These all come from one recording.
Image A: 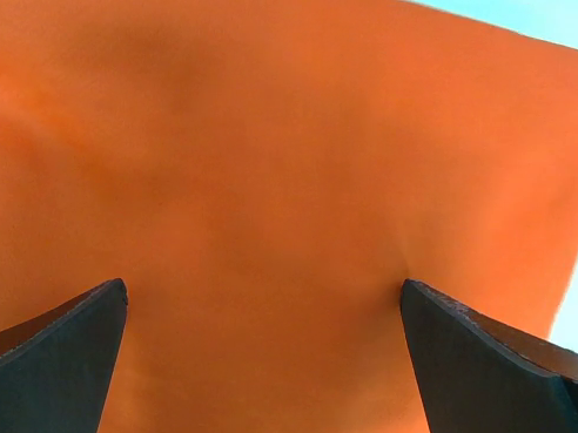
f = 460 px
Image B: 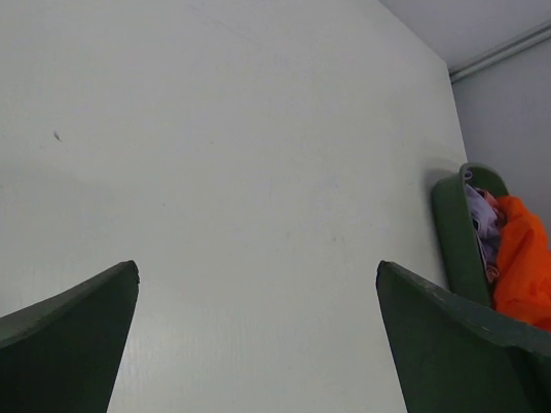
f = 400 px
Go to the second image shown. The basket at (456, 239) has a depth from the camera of 25 inches.
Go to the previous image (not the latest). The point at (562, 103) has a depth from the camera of 6 inches.
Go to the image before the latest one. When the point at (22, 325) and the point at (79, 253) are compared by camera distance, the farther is the point at (79, 253).
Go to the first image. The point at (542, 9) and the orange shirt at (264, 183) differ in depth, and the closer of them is the orange shirt at (264, 183).
